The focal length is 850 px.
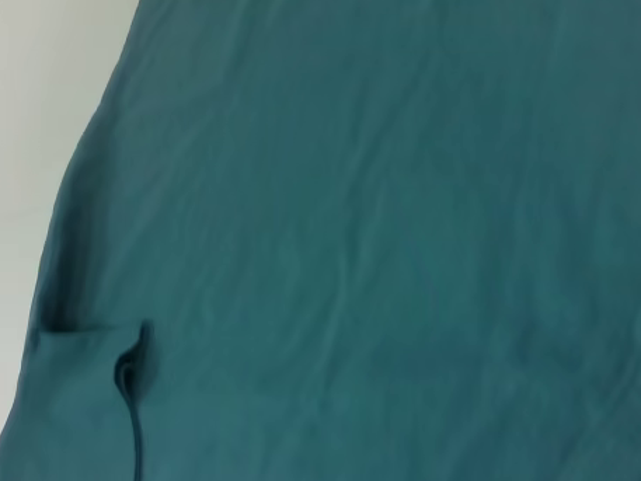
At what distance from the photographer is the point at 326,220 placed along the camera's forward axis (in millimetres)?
435

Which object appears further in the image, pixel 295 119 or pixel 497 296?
pixel 295 119

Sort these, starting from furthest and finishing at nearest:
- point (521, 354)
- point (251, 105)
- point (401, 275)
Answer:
1. point (251, 105)
2. point (401, 275)
3. point (521, 354)

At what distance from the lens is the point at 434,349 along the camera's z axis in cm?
35.7

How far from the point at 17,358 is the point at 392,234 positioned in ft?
0.99

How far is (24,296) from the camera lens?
0.60 meters

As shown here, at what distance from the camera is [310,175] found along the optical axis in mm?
459

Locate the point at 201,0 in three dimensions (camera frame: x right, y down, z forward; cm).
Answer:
(-8.6, -17.2, 62.2)

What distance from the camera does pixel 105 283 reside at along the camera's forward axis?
1.763 ft

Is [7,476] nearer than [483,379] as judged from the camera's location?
No

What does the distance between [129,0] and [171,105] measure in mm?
163

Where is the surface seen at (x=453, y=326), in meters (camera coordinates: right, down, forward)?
(0.056, 0.036, 0.356)

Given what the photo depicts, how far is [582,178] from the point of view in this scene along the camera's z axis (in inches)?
13.72

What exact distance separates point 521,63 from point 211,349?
211 millimetres

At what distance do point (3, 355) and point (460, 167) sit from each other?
1.169ft

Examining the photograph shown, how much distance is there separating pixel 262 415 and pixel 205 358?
60 millimetres

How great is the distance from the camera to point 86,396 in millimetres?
496

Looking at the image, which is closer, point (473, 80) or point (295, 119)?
point (473, 80)

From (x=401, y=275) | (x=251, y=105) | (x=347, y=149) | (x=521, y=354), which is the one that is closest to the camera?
(x=521, y=354)

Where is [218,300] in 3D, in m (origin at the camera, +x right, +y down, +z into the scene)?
(-0.056, 0.033, 0.461)

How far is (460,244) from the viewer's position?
37.3 centimetres

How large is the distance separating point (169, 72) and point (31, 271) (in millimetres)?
172

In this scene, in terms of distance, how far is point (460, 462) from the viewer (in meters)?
0.33
